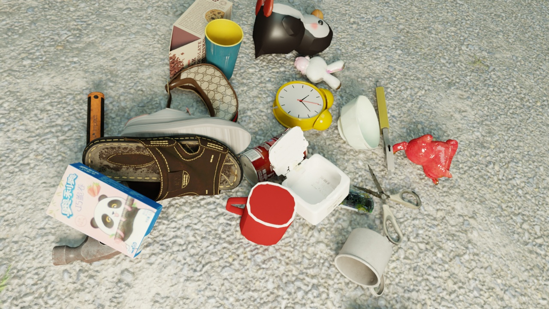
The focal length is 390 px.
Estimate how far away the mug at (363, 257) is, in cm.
69.7
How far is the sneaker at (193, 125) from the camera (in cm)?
73.2
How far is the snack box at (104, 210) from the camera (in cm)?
61.1
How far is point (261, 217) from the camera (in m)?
0.649
